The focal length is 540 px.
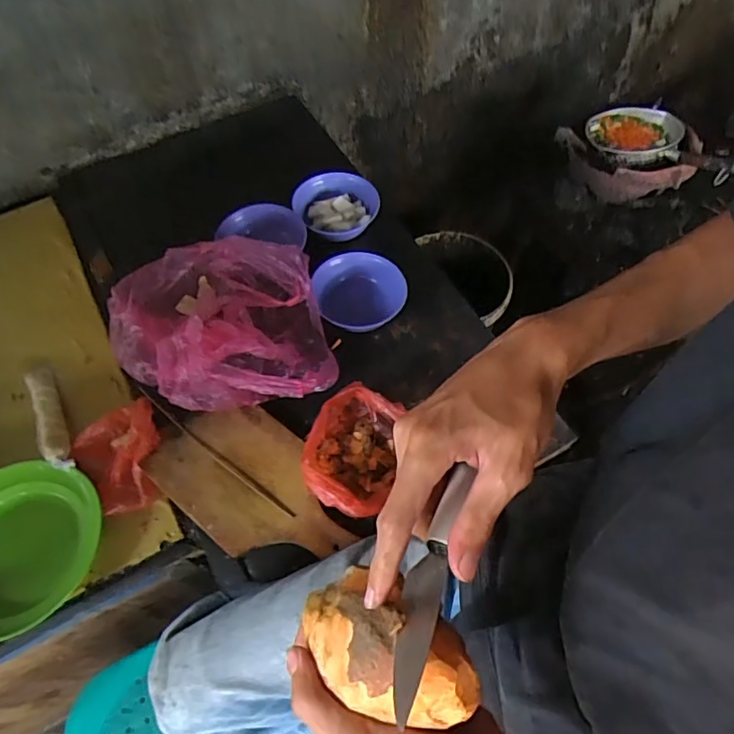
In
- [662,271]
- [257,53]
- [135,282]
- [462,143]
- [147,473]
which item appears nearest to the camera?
[662,271]

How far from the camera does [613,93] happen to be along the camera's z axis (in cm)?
167.6

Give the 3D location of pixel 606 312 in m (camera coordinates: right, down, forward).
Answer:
(0.144, -0.033, 0.326)

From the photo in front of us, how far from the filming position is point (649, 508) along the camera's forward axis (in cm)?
29.1

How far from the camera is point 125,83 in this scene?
3.219ft

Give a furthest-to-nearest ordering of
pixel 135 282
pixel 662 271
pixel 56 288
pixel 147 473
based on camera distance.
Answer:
pixel 56 288
pixel 135 282
pixel 147 473
pixel 662 271

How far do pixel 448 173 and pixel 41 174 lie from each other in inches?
39.49

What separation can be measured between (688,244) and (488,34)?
1.176 meters

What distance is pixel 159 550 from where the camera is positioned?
2.246ft

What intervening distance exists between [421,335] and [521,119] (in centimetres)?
105.5

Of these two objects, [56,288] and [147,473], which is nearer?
[147,473]

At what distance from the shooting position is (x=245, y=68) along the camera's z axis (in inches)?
42.24

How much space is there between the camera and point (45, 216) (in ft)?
3.285

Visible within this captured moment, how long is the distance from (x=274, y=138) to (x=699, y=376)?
100.9 cm

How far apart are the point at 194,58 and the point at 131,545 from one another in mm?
857

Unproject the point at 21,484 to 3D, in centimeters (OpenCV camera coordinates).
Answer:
(-44.8, 15.3, 70.3)

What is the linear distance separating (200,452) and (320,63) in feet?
2.933

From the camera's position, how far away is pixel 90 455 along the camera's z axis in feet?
2.382

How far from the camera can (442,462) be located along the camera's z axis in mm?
289

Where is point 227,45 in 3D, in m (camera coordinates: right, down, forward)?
(-0.264, -0.607, 1.021)

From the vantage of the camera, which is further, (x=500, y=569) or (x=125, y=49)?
(x=125, y=49)

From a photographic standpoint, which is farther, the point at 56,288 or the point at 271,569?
the point at 56,288

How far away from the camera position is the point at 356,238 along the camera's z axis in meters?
0.937
